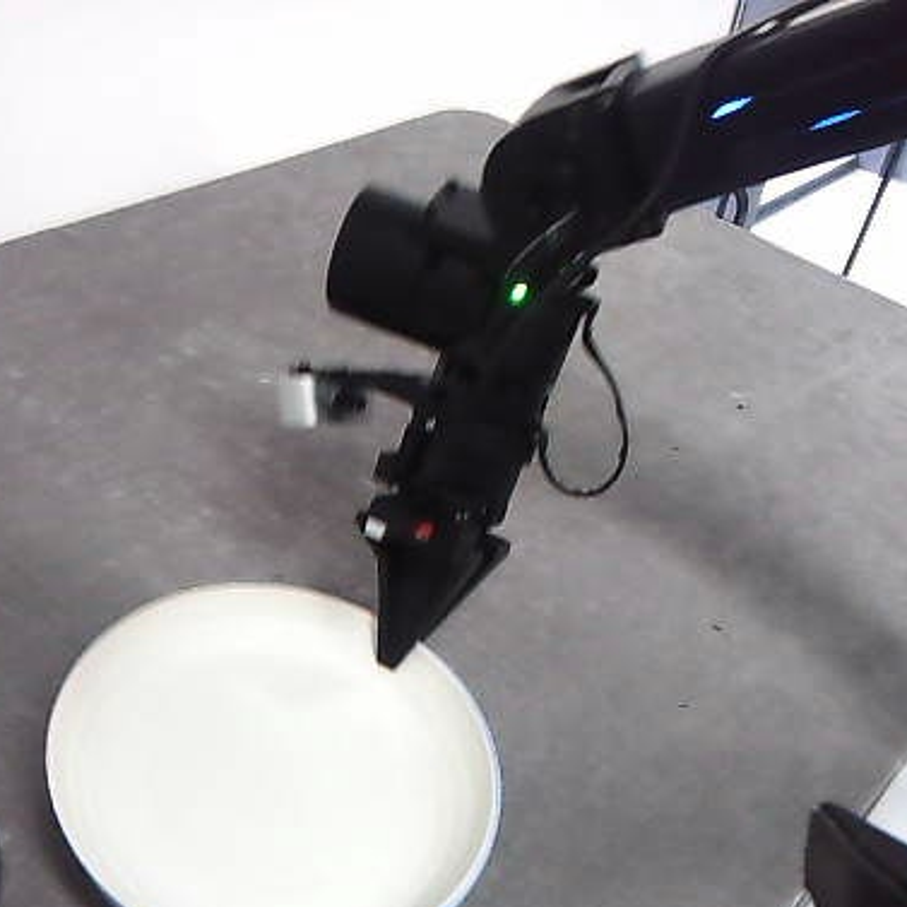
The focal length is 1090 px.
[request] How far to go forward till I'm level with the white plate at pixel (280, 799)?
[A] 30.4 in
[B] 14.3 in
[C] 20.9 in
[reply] B
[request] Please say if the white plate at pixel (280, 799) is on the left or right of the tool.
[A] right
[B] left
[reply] B
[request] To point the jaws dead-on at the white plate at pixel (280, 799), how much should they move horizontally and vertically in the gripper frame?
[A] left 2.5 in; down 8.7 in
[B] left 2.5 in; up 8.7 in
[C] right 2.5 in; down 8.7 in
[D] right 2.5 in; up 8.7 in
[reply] A
